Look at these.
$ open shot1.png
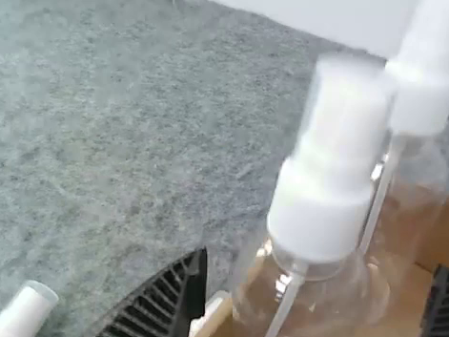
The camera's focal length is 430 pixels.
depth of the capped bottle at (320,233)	4.7 inches
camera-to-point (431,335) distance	3.5 inches
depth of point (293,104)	14.8 inches
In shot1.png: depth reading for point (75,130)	13.6 inches
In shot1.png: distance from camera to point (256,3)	18.7 inches
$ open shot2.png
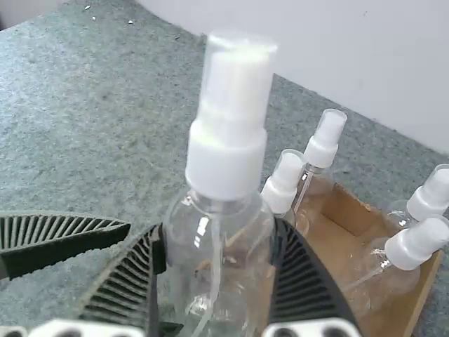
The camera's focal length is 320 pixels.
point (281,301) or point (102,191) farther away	point (102,191)
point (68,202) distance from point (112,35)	14.6 inches
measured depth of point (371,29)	17.1 inches
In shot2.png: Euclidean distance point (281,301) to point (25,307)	12.0 inches
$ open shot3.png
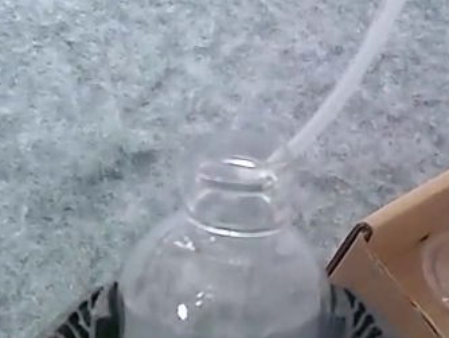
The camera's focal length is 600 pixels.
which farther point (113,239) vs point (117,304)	point (113,239)
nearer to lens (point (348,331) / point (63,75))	point (348,331)
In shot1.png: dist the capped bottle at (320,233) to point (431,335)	1.6 inches
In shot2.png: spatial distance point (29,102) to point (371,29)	19.6 inches
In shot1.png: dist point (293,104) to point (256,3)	6.4 inches
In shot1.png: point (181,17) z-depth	18.7 inches
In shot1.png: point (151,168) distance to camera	12.5 inches
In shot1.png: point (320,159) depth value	4.4 inches
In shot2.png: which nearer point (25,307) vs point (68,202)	point (25,307)
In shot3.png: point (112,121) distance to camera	11.3 inches
